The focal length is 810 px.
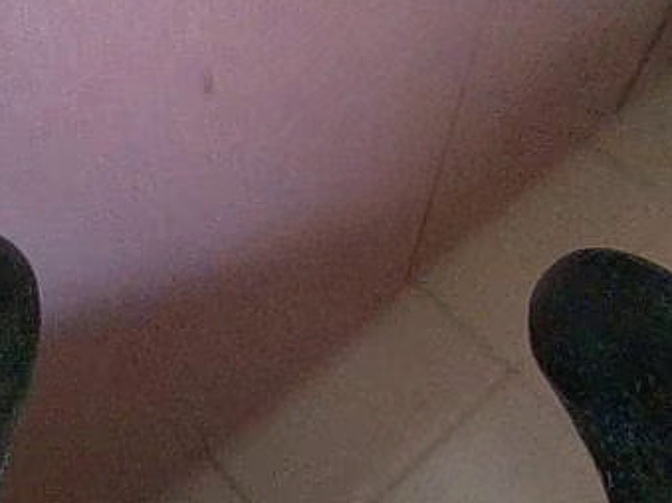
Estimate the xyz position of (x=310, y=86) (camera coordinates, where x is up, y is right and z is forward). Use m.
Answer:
(0.088, -0.015, 0.426)

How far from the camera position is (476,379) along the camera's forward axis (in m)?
0.856

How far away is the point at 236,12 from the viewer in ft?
1.097

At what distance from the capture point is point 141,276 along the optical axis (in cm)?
43.6

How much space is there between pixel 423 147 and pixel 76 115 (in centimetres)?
34.9

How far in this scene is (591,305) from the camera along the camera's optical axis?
0.096 metres

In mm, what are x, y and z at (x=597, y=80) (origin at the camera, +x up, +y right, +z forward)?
(172, 258, 829)

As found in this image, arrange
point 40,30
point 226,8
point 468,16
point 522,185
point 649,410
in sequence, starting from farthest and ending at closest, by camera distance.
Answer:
point 522,185, point 468,16, point 226,8, point 40,30, point 649,410

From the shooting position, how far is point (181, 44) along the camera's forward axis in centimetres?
32.3

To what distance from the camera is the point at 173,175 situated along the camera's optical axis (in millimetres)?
390

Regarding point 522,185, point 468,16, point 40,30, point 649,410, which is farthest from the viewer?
point 522,185

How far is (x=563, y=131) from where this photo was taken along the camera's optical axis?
872 millimetres

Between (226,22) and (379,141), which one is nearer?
(226,22)

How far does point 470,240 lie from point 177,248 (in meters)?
0.525

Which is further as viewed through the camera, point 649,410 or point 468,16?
point 468,16

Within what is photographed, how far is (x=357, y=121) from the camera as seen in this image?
1.638 ft

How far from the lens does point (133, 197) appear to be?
0.377 m

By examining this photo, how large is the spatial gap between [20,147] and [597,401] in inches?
10.09

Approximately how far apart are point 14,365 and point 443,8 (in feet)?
1.395

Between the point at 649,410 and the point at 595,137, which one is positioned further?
the point at 595,137

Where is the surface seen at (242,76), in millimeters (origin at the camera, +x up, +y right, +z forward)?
(83, -45, 373)

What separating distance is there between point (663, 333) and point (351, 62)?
14.71 inches

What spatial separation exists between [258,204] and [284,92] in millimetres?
89
